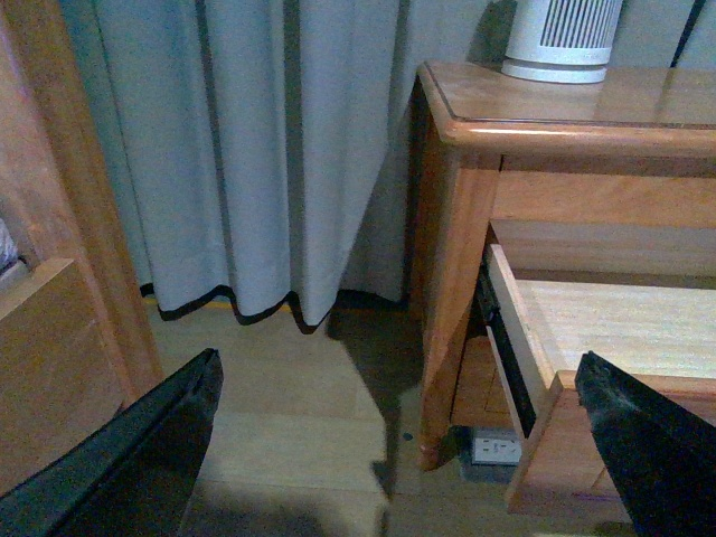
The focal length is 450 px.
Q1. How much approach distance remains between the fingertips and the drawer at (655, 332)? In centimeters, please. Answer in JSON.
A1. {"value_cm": 22.9}

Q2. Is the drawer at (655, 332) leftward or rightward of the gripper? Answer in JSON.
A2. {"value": "right"}

